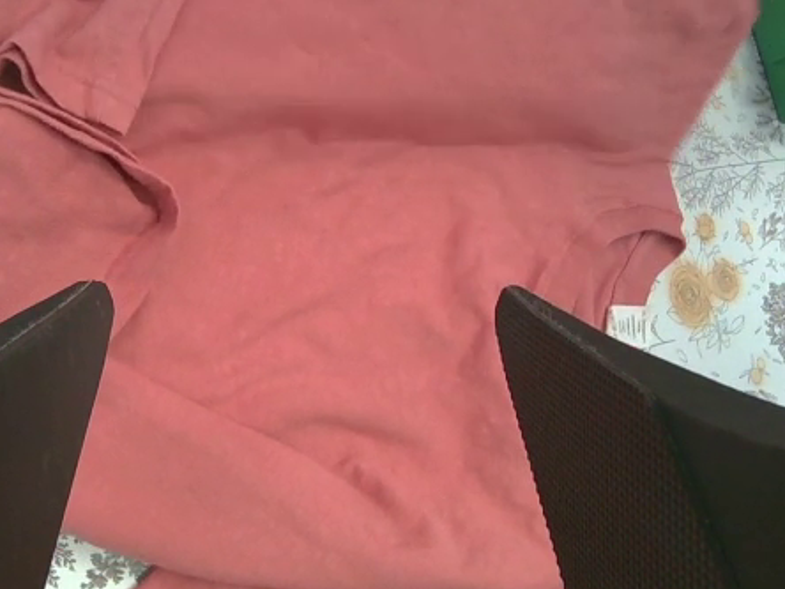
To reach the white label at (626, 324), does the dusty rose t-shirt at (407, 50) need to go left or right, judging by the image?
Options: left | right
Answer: right
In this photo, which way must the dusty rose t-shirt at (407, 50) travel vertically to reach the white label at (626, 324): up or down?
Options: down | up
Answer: down
